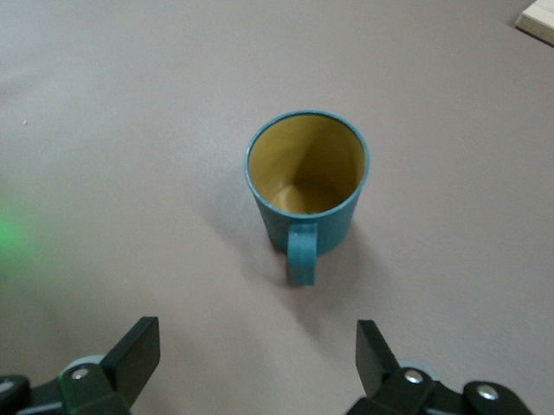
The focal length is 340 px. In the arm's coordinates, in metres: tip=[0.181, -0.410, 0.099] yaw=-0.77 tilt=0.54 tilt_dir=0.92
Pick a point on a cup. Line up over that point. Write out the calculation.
Cup: pixel (306, 160)
Where the gripper would land: (278, 350)
Error right in the picture ≈ 0.031 m
Error up in the picture ≈ 0.144 m
Picture right, in the arm's axes = (cos(yaw), sin(yaw)) = (cos(-0.77), sin(-0.77)) = (0.718, -0.696)
Picture up, in the arm's axes = (-sin(yaw), cos(yaw)) = (0.696, 0.718)
Move = error right × picture right + error up × picture up = 0.031 × (0.718, -0.696) + 0.144 × (0.696, 0.718) = (0.122, 0.082) m
Target = tip + move = (0.181, -0.410) + (0.122, 0.082) = (0.303, -0.328) m
Distance to move = √(0.122² + 0.082²) = 0.147 m
Lined up before the move (within 0.02 m)? 0.147 ≥ 0.02, so no
